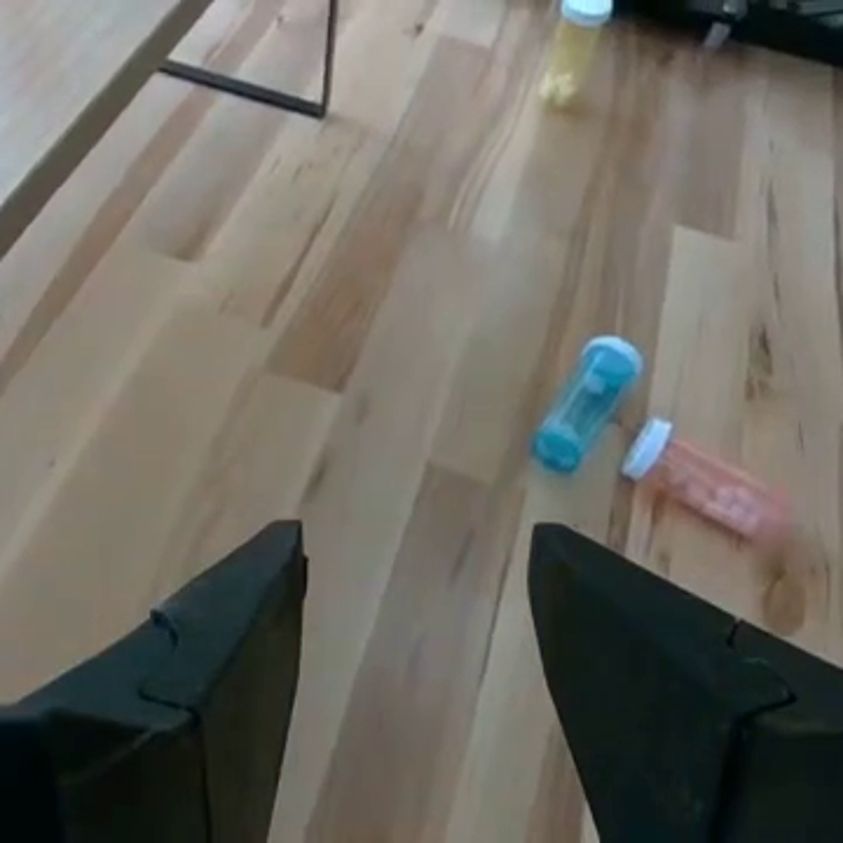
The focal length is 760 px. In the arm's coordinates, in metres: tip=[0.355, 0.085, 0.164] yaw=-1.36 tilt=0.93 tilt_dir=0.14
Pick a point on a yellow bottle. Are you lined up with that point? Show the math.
Yellow bottle: pixel (572, 57)
Going straight down, the gripper lands at: (348, 771)
Error right in the picture ≈ 0.123 m
Error up in the picture ≈ 0.370 m
Picture right, in the arm's axes = (cos(yaw), sin(yaw)) = (cos(-1.36), sin(-1.36)) = (0.209, -0.978)
Picture up, in the arm's axes = (-sin(yaw), cos(yaw)) = (0.978, 0.209)
Move = error right × picture right + error up × picture up = 0.123 × (0.209, -0.978) + 0.370 × (0.978, 0.209) = (0.388, -0.043) m
Goal = tip + move = (0.355, 0.085) + (0.388, -0.043) = (0.743, 0.042) m
Distance to move = √(0.388² + (-0.043)²) = 0.390 m
Lined up (within 0.02 m)? 0.390 ≥ 0.02, so no
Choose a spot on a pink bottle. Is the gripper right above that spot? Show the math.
Pink bottle: pixel (708, 483)
Going straight down, the gripper lands at: (348, 771)
Error right in the picture ≈ 0.148 m
Error up in the picture ≈ 0.108 m
Picture right, in the arm's axes = (cos(yaw), sin(yaw)) = (cos(-1.36), sin(-1.36)) = (0.209, -0.978)
Picture up, in the arm's axes = (-sin(yaw), cos(yaw)) = (0.978, 0.209)
Move = error right × picture right + error up × picture up = 0.148 × (0.209, -0.978) + 0.108 × (0.978, 0.209) = (0.137, -0.122) m
Goal = tip + move = (0.355, 0.085) + (0.137, -0.122) = (0.492, -0.037) m
Distance to move = √(0.137² + (-0.122)²) = 0.183 m
Lined up (within 0.02 m)? 0.183 ≥ 0.02, so no
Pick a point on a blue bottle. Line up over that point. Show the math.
Blue bottle: pixel (607, 366)
Going straight down, the gripper lands at: (348, 771)
Error right in the picture ≈ 0.111 m
Error up in the picture ≈ 0.160 m
Picture right, in the arm's axes = (cos(yaw), sin(yaw)) = (cos(-1.36), sin(-1.36)) = (0.209, -0.978)
Picture up, in the arm's axes = (-sin(yaw), cos(yaw)) = (0.978, 0.209)
Move = error right × picture right + error up × picture up = 0.111 × (0.209, -0.978) + 0.160 × (0.978, 0.209) = (0.180, -0.075) m
Goal = tip + move = (0.355, 0.085) + (0.180, -0.075) = (0.535, 0.010) m
Distance to move = √(0.180² + (-0.075)²) = 0.195 m
Lined up before moving (within 0.02 m)? 0.195 ≥ 0.02, so no
